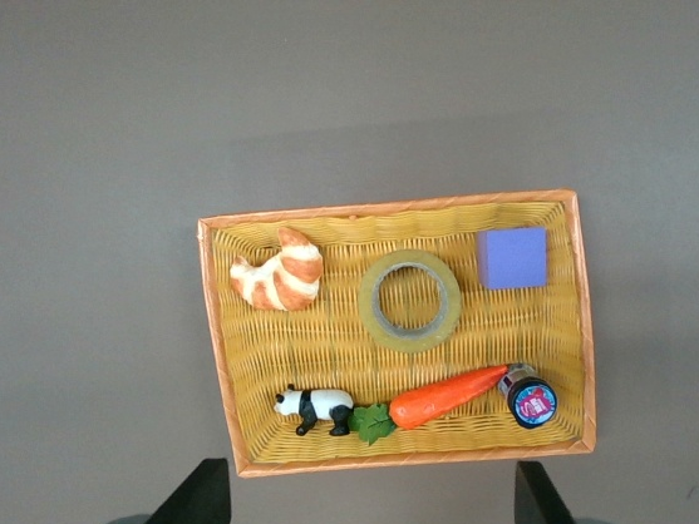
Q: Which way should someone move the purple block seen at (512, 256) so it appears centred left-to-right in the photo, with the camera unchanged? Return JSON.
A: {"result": "left"}
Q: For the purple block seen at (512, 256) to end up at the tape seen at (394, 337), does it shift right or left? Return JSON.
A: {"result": "left"}
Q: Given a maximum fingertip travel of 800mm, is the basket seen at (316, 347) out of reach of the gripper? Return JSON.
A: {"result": false}
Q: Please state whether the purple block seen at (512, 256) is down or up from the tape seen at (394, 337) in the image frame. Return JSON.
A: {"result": "up"}
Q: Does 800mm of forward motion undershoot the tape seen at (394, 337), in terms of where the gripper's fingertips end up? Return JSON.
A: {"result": false}
